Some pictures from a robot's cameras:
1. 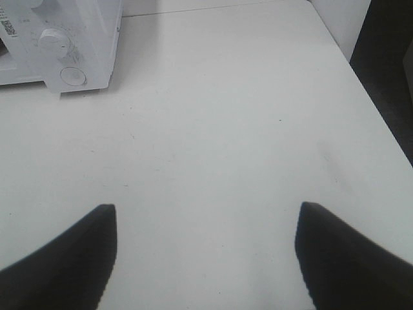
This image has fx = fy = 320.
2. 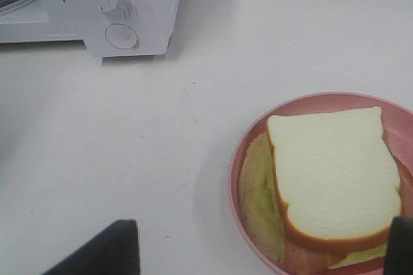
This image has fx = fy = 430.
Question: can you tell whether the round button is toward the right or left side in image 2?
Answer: Left

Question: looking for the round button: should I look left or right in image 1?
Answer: Left

